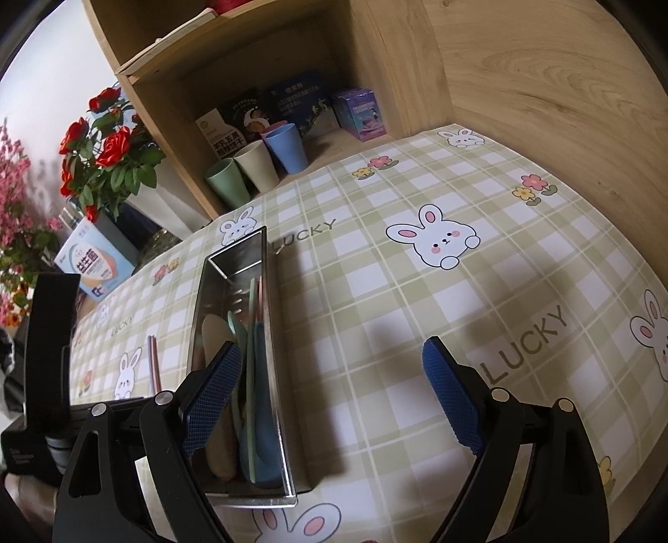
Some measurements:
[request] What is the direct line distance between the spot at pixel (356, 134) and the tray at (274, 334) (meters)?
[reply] 0.524
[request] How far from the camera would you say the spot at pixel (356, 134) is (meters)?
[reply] 0.542
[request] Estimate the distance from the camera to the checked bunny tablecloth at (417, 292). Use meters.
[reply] 0.217
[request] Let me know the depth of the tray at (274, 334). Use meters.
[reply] 0.202
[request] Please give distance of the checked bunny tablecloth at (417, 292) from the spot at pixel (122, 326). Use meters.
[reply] 0.523
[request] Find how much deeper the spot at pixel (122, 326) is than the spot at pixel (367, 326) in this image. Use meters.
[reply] 0.169
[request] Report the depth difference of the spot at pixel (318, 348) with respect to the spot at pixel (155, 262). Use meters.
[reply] -0.276
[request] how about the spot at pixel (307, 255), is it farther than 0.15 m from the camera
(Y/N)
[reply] Y
